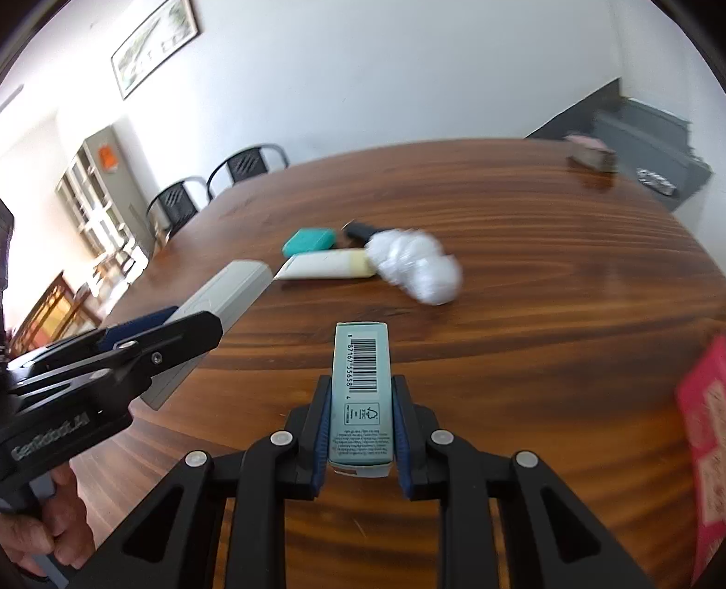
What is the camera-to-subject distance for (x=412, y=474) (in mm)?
62

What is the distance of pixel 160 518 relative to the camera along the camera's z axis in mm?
37

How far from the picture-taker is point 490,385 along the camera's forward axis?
13.7cm

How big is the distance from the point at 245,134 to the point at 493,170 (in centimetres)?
199.2

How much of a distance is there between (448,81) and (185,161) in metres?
2.115

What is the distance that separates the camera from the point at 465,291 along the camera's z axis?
0.639ft

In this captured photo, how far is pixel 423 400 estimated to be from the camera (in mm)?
141

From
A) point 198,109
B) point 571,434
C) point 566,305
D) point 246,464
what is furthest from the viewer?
point 198,109

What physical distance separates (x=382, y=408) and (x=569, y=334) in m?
0.136

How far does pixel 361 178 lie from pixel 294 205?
11.6cm

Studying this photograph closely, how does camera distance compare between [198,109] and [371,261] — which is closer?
[371,261]

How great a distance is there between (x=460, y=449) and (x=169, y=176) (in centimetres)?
291.3

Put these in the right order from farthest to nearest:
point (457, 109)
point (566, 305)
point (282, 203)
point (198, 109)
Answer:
point (198, 109) → point (457, 109) → point (282, 203) → point (566, 305)

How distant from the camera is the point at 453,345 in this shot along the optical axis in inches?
6.42

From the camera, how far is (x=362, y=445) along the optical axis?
0.081m

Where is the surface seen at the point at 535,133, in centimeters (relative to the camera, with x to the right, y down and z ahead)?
(106.9, -102.7, 133.3)

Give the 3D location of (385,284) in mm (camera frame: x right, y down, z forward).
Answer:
(17, -8, 219)

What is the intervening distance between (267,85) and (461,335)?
2062 millimetres

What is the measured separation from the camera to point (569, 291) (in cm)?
17.0

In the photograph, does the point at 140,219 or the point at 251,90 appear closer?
the point at 251,90

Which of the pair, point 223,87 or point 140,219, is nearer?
point 223,87

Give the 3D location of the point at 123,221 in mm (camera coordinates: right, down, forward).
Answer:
(-2332, -766, 2002)

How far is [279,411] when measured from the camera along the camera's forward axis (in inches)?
6.09
